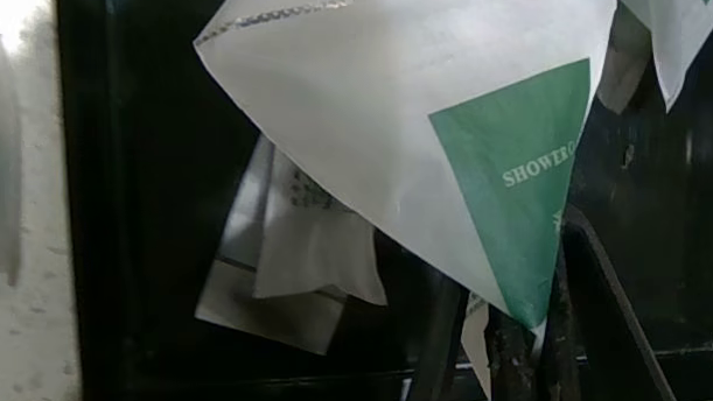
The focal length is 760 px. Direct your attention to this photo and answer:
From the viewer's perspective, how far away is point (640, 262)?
0.791 ft

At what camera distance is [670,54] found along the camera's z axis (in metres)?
0.208

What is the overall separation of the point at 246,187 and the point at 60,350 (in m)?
0.074

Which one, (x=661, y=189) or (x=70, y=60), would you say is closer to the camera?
(x=70, y=60)

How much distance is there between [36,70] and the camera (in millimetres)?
229

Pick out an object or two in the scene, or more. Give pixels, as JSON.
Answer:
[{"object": "white sachet", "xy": [434, 97]}]

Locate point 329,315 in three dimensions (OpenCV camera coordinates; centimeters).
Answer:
(-0.8, 3.4, 22.6)

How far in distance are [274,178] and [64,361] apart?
88 millimetres

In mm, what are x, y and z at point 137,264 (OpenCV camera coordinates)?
(-61, 18, 222)

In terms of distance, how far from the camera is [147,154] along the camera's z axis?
0.220 m

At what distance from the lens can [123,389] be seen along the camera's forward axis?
214mm

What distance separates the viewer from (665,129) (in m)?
0.236

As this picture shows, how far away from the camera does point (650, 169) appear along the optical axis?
9.35 inches

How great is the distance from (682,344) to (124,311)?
6.96 inches

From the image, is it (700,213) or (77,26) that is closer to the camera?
(77,26)

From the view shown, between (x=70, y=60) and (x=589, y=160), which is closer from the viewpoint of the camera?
(x=70, y=60)

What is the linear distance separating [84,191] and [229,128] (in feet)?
0.142

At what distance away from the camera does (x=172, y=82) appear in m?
0.220
